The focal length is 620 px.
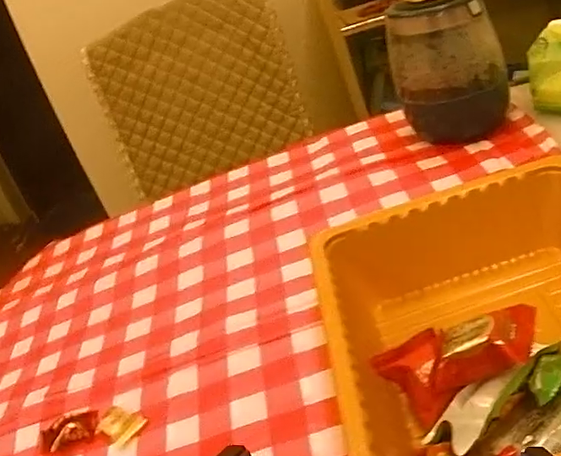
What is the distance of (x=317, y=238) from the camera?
0.481m

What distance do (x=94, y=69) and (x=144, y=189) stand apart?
0.974 ft

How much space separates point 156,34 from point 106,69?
0.432 feet

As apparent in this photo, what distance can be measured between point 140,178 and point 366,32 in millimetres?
596

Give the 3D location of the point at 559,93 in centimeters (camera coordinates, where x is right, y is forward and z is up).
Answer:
(30.7, 65.3, 15.9)

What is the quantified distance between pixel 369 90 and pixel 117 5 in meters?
0.690

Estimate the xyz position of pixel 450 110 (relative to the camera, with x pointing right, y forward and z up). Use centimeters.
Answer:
(17.9, 65.7, 12.9)

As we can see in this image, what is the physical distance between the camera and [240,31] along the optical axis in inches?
52.12

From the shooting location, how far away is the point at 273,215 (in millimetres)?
685

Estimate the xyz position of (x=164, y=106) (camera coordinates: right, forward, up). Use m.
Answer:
(-0.260, 1.371, 0.270)

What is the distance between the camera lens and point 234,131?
55.22 inches

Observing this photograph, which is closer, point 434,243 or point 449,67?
point 434,243

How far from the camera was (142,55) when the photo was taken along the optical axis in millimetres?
1330

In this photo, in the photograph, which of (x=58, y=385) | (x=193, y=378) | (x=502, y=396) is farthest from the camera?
(x=58, y=385)

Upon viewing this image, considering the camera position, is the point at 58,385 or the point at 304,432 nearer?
the point at 304,432

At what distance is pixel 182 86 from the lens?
1.360 m

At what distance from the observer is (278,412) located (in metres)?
0.434

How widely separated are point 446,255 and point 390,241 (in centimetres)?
4.6

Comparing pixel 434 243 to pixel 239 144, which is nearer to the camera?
pixel 434 243

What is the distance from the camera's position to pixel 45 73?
61.32 inches

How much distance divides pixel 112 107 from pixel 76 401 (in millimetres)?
940

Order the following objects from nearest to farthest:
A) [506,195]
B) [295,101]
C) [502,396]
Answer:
[502,396] → [506,195] → [295,101]

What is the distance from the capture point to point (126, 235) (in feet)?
2.661
